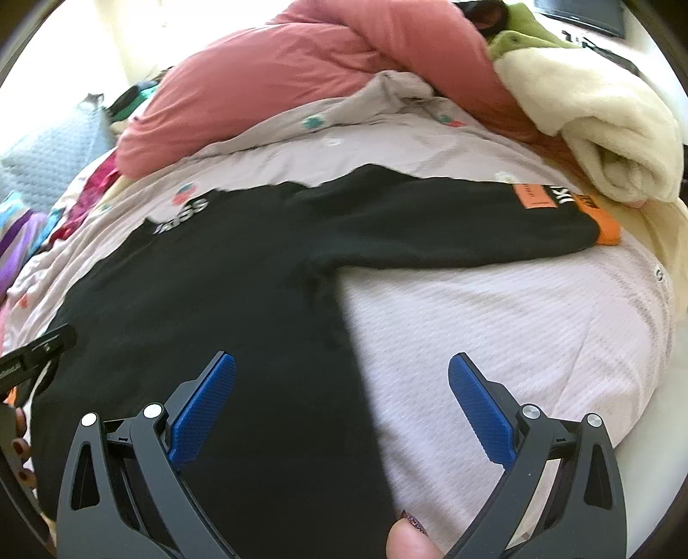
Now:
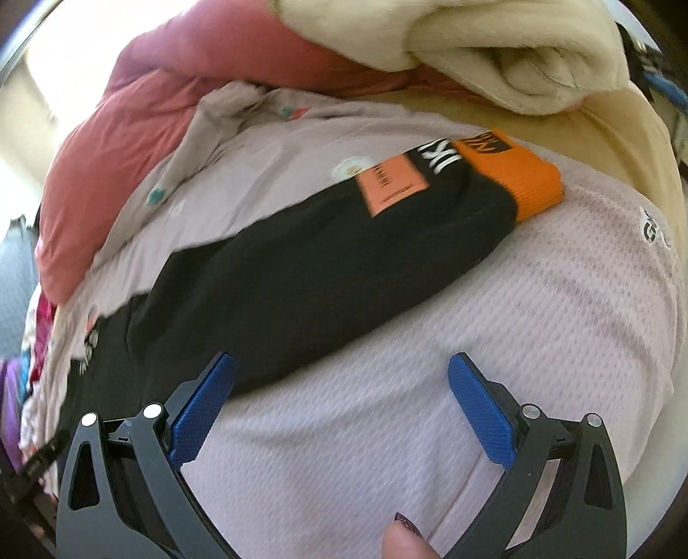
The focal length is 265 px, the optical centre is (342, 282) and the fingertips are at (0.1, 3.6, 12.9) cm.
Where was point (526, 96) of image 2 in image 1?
[611, 185]
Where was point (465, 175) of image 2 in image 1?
[575, 210]
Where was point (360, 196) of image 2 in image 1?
[516, 195]
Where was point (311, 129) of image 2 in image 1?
[475, 140]
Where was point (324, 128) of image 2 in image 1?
[487, 145]
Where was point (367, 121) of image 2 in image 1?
[517, 155]
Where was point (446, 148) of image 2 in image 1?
[566, 193]
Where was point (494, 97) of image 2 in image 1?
[592, 177]
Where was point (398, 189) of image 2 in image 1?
[540, 201]
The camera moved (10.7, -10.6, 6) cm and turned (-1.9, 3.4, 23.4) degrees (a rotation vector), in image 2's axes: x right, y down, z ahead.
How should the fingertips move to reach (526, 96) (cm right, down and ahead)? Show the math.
Match in image 1: (611, 185)
Lens distortion: too large to triangulate
Depth by eye ~ 14.2 cm
Right of the camera ~ 16.0 cm
Down from the camera ~ -16.0 cm
Offset = (right, down, depth) - fingertips = (16.0, -16.0, 14.2) - (0.1, 3.6, 12.9) = (15.9, -19.6, 1.3) cm
Between the fingers? no
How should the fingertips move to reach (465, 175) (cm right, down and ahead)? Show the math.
Match in image 1: (575, 210)
Lens distortion: too large to triangulate
Depth by eye ~ 13.6 cm
Right of the camera ~ 7.4 cm
Down from the camera ~ -6.4 cm
Offset = (right, down, depth) - fingertips = (7.4, -6.4, 13.6) - (0.1, 3.6, 12.9) = (7.3, -10.0, 0.7) cm
Between the fingers? no
